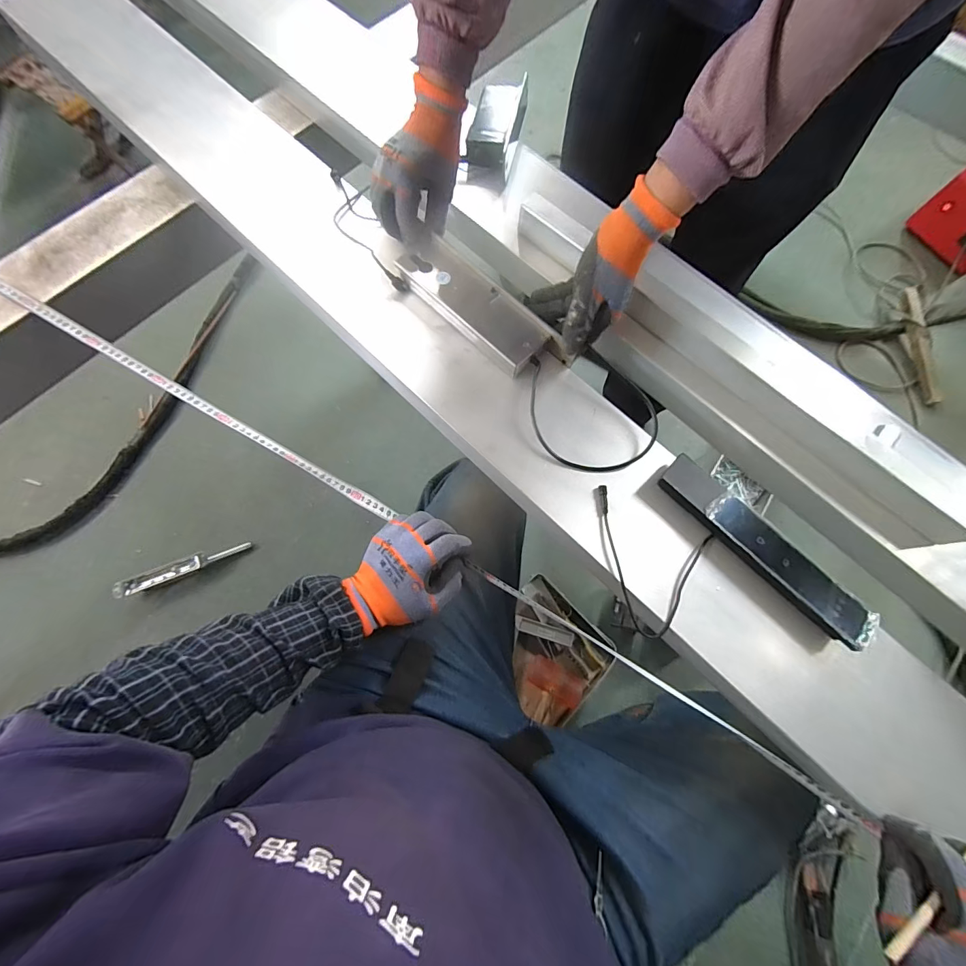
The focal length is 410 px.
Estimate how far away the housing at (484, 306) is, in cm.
48.5
